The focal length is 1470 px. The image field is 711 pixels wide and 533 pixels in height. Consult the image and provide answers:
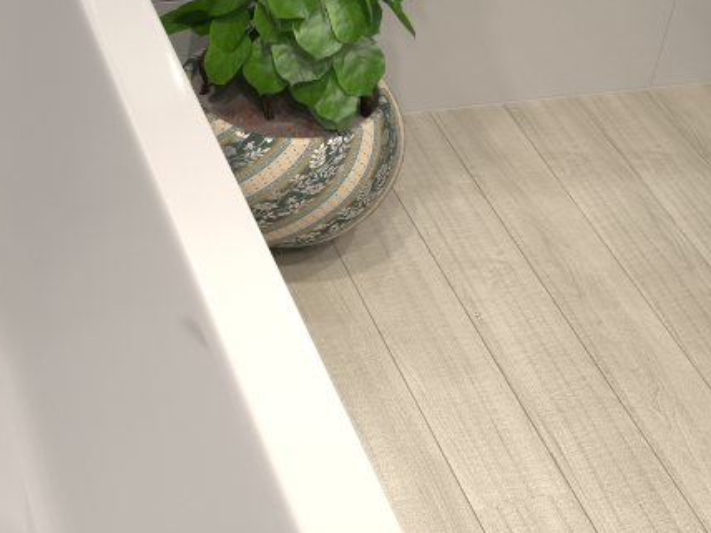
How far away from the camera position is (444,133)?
2.84 meters

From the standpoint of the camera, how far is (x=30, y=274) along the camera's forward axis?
81.5 inches

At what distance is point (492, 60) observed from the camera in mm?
2861

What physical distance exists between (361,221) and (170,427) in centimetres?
101

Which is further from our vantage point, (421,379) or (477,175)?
(477,175)

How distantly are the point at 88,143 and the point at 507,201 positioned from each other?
114 cm

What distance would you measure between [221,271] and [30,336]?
2.57ft

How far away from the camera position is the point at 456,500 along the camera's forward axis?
2.11 metres

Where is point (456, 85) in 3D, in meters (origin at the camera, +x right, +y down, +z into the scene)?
(0.19, -0.35, 2.87)

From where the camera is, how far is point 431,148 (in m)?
2.79

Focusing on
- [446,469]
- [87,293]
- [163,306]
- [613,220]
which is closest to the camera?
[163,306]

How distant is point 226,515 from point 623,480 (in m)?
1.02

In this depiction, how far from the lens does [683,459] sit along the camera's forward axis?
223 centimetres

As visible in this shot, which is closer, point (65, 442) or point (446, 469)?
point (65, 442)

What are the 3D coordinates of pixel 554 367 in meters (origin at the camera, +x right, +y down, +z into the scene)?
(0.32, 0.16, 2.36)

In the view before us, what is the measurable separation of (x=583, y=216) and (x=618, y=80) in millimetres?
444

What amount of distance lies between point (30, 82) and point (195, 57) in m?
0.50

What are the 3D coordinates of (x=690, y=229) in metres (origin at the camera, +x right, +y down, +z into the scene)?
(0.61, -0.07, 2.69)

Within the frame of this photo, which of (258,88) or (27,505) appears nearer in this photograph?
(27,505)

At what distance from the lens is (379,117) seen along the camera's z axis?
2369mm

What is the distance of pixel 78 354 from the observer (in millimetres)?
1826

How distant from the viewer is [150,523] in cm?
155

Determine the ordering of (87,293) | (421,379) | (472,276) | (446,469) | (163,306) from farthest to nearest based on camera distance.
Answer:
(472,276), (421,379), (446,469), (87,293), (163,306)
